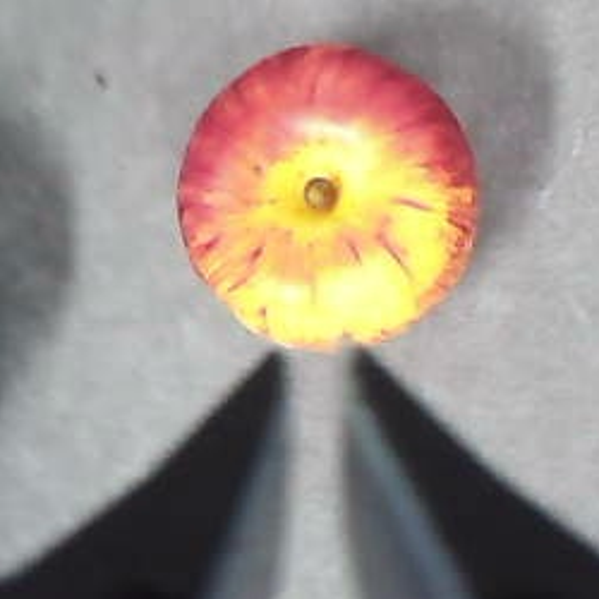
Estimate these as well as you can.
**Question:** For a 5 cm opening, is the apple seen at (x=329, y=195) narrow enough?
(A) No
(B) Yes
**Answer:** (A)

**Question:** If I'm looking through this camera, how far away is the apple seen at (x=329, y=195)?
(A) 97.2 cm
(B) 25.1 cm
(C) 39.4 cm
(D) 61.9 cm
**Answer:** (B)

